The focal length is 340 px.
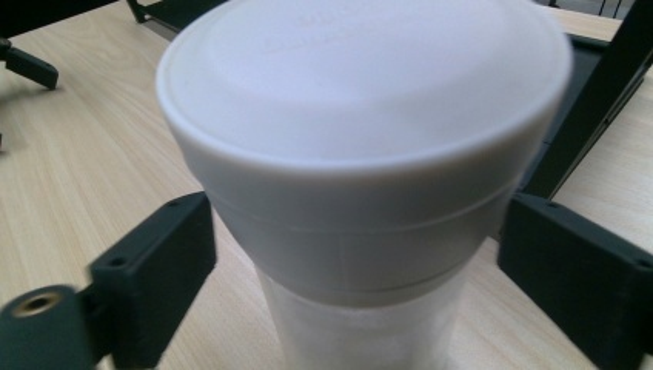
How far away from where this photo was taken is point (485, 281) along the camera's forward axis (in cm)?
14.8

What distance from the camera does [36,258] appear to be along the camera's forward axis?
0.183 metres

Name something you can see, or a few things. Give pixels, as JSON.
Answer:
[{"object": "wide white lid", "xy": [362, 100]}, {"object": "jar", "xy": [353, 232]}]

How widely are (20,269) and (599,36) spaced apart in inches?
19.18

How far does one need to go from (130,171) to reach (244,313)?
140 mm

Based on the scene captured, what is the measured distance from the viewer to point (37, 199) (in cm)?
21.8

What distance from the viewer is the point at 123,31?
41.5 centimetres

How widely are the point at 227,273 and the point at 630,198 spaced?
0.203 m

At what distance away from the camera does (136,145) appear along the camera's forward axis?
0.810 feet

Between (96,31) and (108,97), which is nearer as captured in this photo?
(108,97)

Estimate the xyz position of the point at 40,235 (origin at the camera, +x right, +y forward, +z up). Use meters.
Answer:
(-0.168, 0.195, -0.030)

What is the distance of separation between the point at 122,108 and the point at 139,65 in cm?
8.3

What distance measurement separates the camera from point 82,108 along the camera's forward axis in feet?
0.965

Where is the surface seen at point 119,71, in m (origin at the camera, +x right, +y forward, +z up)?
(-0.210, 0.339, 0.115)

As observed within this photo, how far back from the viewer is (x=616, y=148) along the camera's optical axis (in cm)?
19.0

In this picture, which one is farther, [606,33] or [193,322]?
[606,33]

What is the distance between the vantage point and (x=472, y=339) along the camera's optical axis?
5.10 inches

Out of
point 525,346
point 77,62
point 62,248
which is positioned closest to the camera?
point 525,346
